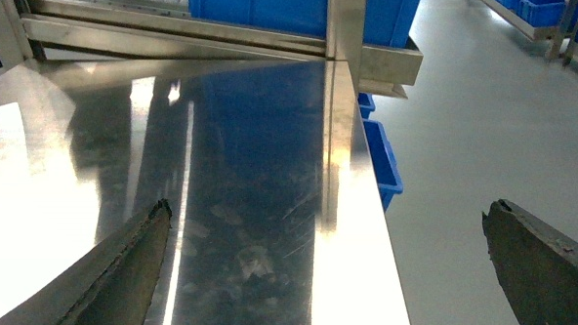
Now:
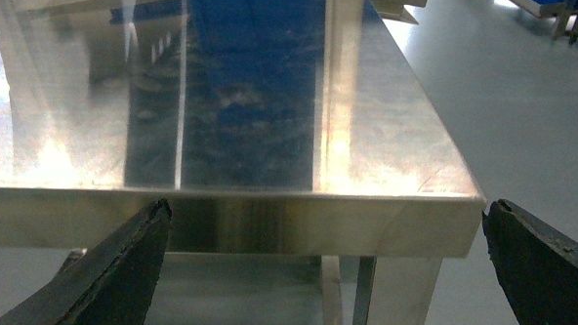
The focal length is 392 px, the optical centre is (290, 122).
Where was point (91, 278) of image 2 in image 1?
on the gripper
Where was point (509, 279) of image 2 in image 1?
on the gripper
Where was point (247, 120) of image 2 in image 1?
[263, 294]
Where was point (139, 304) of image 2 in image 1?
on the gripper
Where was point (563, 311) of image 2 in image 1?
on the gripper
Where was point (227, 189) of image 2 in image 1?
out of view
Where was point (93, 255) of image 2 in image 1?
on the gripper
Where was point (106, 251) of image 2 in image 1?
on the gripper
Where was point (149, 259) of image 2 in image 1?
on the gripper
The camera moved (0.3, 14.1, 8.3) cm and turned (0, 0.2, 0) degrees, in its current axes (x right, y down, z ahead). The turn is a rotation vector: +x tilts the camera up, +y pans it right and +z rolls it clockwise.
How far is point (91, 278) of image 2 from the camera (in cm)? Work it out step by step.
Match in image 1: it moves with the camera, so can't triangulate
Estimated depth ~ 7.2 cm
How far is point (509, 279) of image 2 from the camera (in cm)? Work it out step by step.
Match in image 1: it moves with the camera, so can't triangulate
Estimated depth ~ 9.2 cm
